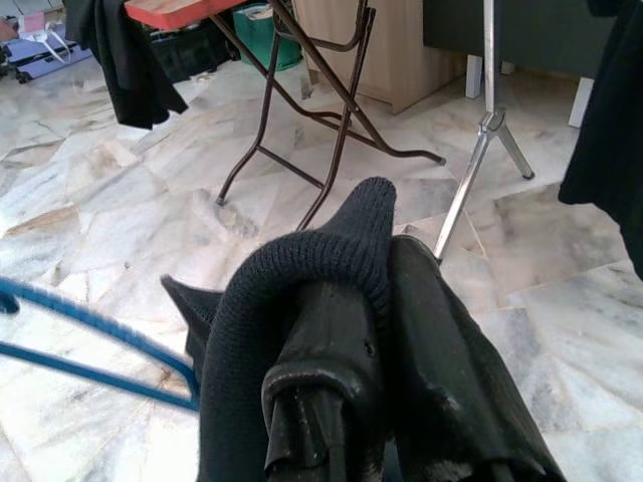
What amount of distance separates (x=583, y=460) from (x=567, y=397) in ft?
0.36

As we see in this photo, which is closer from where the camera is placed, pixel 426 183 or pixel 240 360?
pixel 240 360

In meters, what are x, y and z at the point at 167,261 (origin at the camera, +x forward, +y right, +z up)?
(1.260, -0.487, -0.085)

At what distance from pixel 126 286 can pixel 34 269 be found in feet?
1.36

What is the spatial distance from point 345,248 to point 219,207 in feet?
4.58

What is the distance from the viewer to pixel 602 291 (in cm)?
91.4

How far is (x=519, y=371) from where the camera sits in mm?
822

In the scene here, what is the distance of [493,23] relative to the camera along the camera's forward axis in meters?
0.72

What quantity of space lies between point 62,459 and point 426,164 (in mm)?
1271

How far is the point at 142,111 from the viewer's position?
0.74m

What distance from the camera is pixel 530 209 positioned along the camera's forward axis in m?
1.14

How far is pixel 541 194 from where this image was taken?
1.17 m

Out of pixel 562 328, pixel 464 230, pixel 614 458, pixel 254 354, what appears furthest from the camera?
pixel 464 230

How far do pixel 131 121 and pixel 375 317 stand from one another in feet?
2.62

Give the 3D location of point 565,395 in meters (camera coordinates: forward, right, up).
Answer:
(0.773, 0.462, -0.308)

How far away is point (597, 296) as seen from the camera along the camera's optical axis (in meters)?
0.91

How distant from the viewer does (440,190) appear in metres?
1.26

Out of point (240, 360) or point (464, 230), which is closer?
point (240, 360)

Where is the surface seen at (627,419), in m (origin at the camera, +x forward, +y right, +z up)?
(0.727, 0.544, -0.332)

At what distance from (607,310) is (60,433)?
4.097ft

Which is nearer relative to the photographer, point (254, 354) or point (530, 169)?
point (254, 354)

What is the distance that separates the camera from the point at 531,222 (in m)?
1.10

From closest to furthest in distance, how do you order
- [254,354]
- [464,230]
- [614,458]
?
[254,354] → [614,458] → [464,230]
